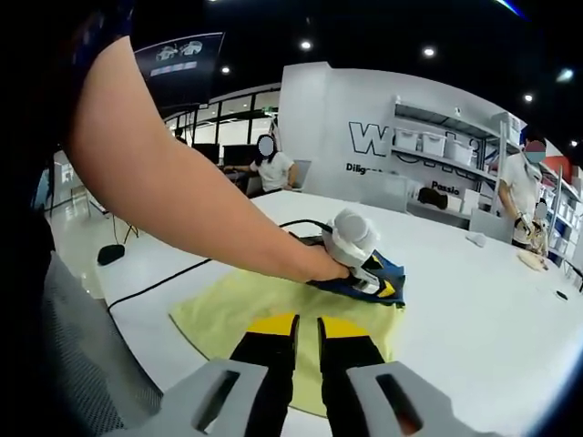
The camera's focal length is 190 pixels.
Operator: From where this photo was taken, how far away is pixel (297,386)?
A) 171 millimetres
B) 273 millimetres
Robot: A) 171 millimetres
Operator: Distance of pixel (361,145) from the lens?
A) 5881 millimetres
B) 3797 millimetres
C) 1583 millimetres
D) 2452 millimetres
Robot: D) 2452 millimetres
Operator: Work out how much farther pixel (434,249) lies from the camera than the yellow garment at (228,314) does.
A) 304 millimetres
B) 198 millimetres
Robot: A) 304 millimetres
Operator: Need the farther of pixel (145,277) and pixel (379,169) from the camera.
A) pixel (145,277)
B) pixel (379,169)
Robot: B) pixel (379,169)
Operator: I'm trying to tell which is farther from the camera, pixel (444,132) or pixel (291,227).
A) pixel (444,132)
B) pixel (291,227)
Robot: A) pixel (444,132)
